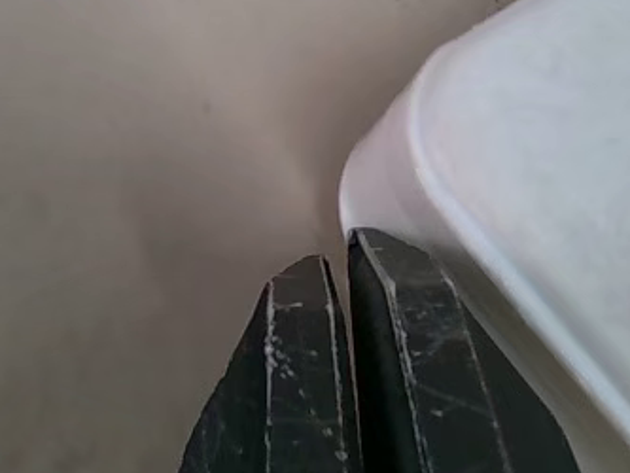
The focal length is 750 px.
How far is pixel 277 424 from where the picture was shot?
6.3cm

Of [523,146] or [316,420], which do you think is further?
[523,146]

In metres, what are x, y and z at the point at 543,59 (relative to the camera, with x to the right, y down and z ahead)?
(0.031, -0.024, 0.105)

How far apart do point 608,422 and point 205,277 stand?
0.179 feet

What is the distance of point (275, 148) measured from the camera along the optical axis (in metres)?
0.117

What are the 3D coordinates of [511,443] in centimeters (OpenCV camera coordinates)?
(1.6, 1.7, 6.4)

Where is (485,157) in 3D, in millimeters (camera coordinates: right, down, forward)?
(21, -10, 94)

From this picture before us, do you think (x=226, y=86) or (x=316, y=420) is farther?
(x=226, y=86)

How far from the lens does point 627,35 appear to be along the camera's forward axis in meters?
0.110

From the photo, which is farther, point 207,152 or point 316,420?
point 207,152

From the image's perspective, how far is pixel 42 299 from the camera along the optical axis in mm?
98

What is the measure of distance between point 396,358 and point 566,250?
0.099ft

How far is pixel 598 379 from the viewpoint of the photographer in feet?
0.277

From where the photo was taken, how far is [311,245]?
11.3 cm

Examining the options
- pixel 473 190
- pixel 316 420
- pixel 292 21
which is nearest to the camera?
pixel 316 420

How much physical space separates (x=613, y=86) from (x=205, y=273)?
2.46 inches

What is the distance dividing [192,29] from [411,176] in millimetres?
51

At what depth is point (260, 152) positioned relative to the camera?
11.6 cm

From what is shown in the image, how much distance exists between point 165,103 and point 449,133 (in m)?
0.045

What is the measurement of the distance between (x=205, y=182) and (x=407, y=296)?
0.044m

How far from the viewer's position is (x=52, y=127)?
10.8cm

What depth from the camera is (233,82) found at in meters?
0.120

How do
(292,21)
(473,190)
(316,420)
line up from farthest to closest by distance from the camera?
1. (292,21)
2. (473,190)
3. (316,420)
